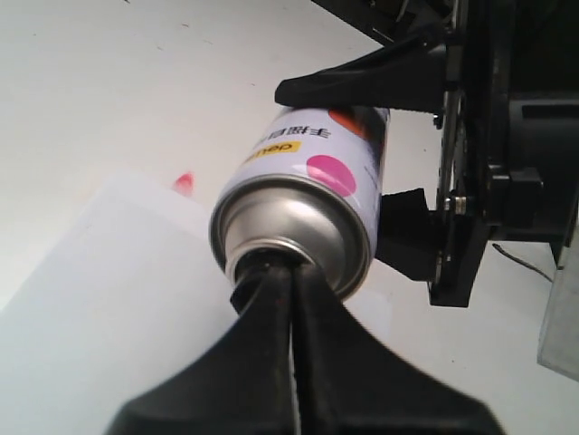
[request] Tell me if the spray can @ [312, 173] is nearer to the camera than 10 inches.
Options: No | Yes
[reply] Yes
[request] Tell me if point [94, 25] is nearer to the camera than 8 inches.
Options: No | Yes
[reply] No
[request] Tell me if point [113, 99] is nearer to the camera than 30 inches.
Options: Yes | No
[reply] Yes
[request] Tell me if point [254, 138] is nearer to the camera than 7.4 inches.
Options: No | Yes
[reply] No
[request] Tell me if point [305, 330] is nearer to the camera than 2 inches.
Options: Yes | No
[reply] No
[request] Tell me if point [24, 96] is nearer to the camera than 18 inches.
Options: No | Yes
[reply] Yes
